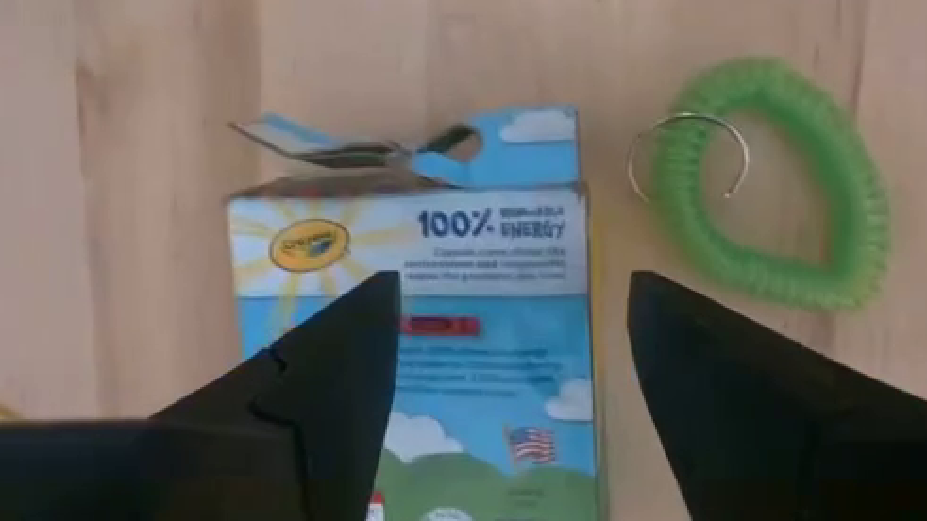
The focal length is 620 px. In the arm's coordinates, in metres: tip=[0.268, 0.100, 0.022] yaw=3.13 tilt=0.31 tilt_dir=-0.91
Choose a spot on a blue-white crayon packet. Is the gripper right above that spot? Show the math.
Blue-white crayon packet: pixel (416, 336)
Going straight down, the gripper lands at: (526, 293)
Gap right in the picture ≈ -0.020 m
Gap up in the picture ≈ -0.008 m
Picture right, in the arm's axes = (cos(yaw), sin(yaw)) = (cos(3.13), sin(3.13)) = (-1.000, 0.012)
Picture up, in the arm's axes = (-sin(yaw), cos(yaw)) = (-0.012, -1.000)
Move = gap right · picture right + gap up · picture up = -0.020 · (-1.000, 0.012) + (-0.008) · (-0.012, -1.000) = (0.020, 0.008) m
Goal = tip + move = (0.268, 0.100) + (0.020, 0.008) = (0.288, 0.108) m
Distance to move = √(0.020² + 0.008²) = 0.022 m
Lined up (within 0.02 m)? 0.022 ≥ 0.02, so no
